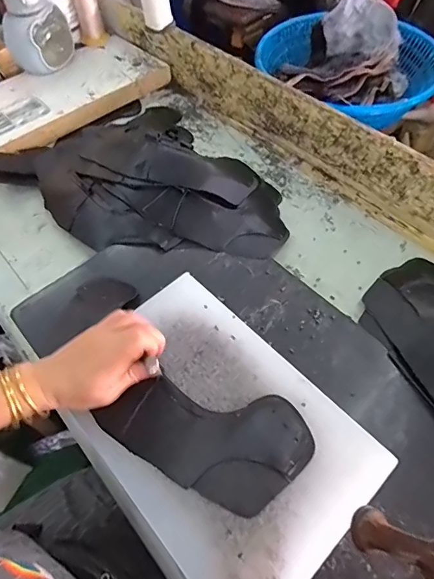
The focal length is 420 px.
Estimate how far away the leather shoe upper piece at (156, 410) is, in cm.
43.8
